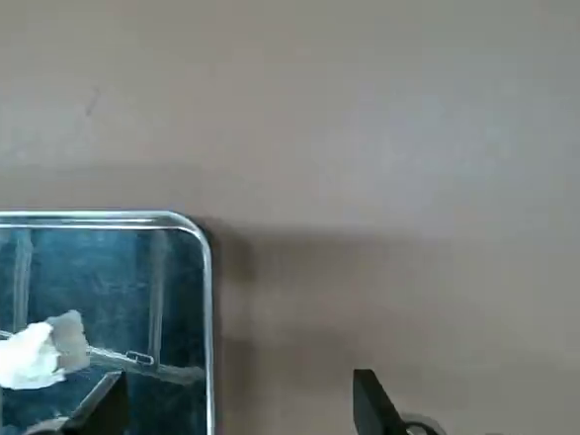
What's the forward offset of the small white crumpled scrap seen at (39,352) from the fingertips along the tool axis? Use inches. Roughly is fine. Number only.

4

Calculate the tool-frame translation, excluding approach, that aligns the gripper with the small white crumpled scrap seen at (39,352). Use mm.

left: 146 / down: 35

